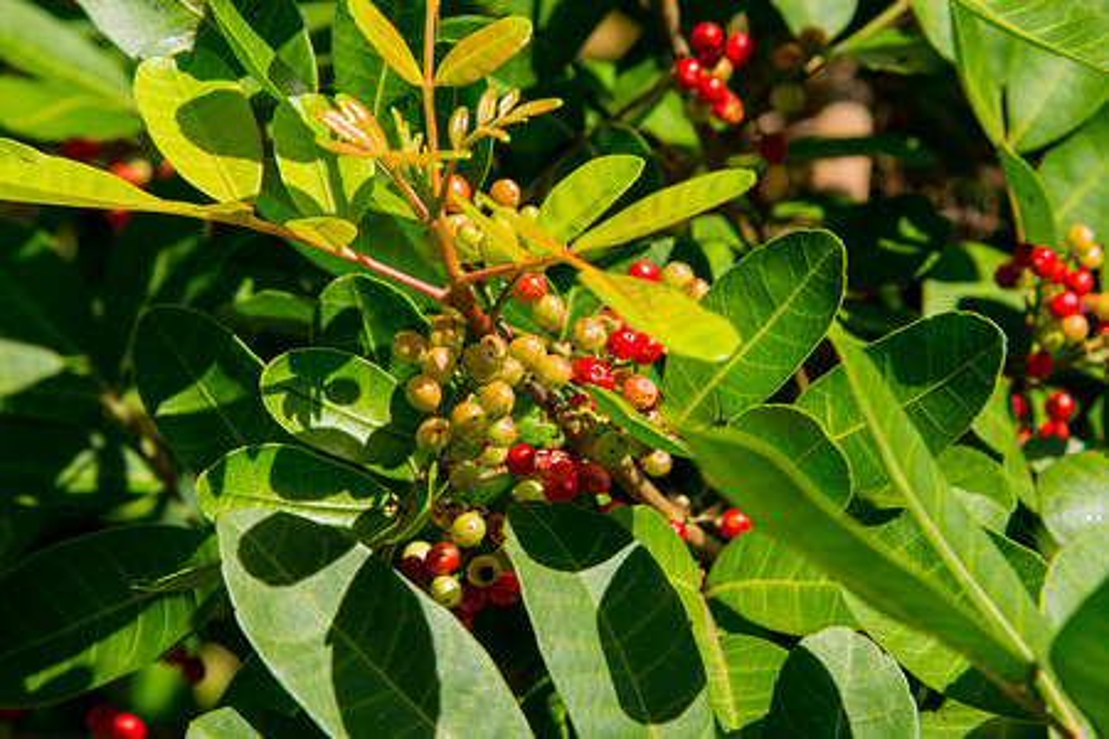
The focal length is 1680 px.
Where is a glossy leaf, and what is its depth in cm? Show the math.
Pixel: (913, 387)
Edge pixels: (836, 442), (999, 331)
Apparent span = sqrt((999 - 836)^2 + (442 - 331)^2) = 197 px
Physical span: about 3.2 cm
Depth = focal length * physical span / apparent span = 1680 * 3.2 / 197 = 27.3 cm
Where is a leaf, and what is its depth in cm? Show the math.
Pixel: (844, 545)
Edge pixels: (688, 432), (1026, 678)
Apparent span = sqrt((1026 - 688)^2 + (678 - 432)^2) = 418 px
Physical span: about 5.2 cm
Depth = focal length * physical span / apparent span = 1680 * 5.2 / 418 = 20.9 cm
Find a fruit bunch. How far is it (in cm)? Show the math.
Pixel: (715, 70)
Edge pixels: (713, 23), (720, 119)
Apparent span = sqrt((720 - 713)^2 + (119 - 23)^2) = 96 px
Physical span: about 2.1 cm
Depth = focal length * physical span / apparent span = 1680 * 2.1 / 96 = 36.8 cm
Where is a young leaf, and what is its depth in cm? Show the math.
Pixel: (765, 326)
Edge pixels: (683, 424), (831, 235)
Apparent span = sqrt((831 - 683)^2 + (424 - 235)^2) = 240 px
Physical span: about 3.8 cm
Depth = focal length * physical span / apparent span = 1680 * 3.8 / 240 = 26.6 cm
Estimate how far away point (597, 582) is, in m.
0.262
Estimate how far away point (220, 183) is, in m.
0.260
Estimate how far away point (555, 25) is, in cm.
36.6
